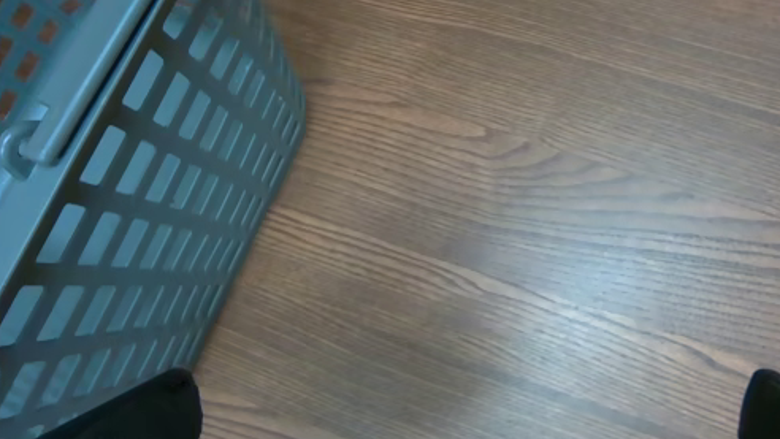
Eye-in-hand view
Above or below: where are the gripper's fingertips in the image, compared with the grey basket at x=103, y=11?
below
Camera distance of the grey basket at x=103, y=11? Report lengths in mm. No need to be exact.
185
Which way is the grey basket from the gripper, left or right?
left
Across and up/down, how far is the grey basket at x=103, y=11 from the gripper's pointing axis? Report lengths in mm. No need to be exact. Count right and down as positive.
[-129, -58]
